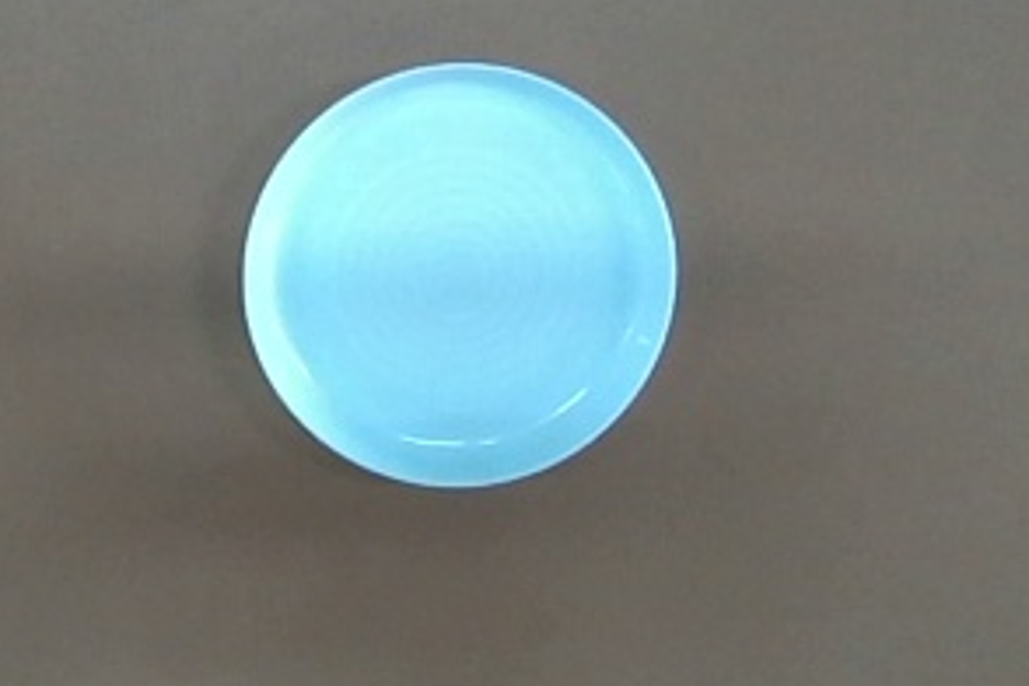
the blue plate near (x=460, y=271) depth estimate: 58.9 centimeters
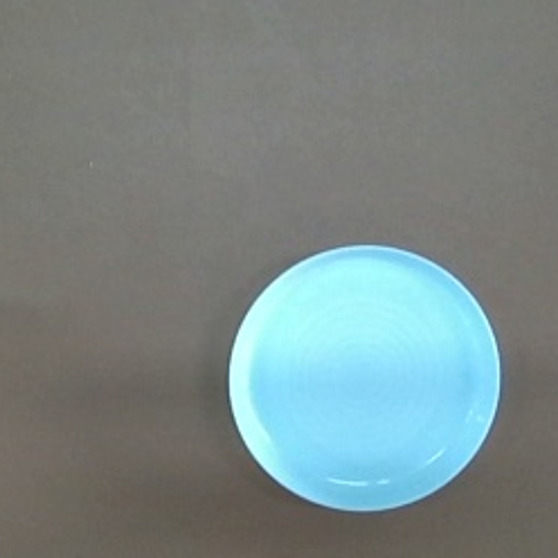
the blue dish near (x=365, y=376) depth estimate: 60.5 centimeters
